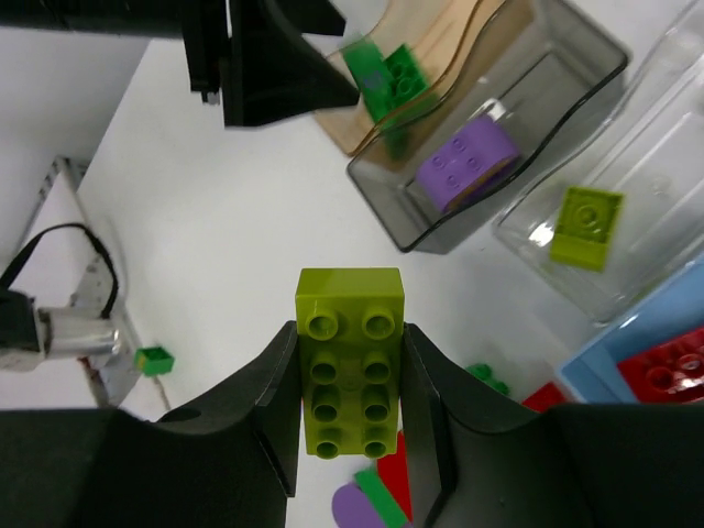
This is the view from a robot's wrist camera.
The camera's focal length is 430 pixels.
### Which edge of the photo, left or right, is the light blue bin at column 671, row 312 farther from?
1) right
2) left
2

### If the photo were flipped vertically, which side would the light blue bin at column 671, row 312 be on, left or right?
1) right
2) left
1

